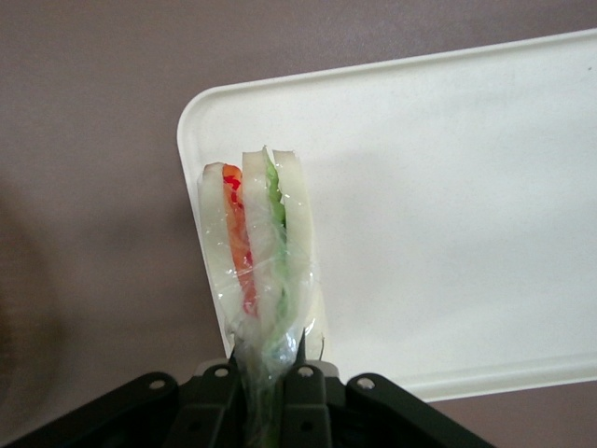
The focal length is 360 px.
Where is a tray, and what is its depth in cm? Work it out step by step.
Position in the image: (448, 206)
Endpoints: (383, 62), (435, 400)
Size in the image = √((435 − 383)² + (400 − 62)²) = 342 px
Actual size ≈ 27.2 cm
Depth = focal length × actual size ÷ size in the image = 360 × 27.2 ÷ 342 = 28.6 cm
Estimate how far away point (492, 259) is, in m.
0.277
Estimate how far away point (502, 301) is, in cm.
28.7
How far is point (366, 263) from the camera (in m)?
0.276
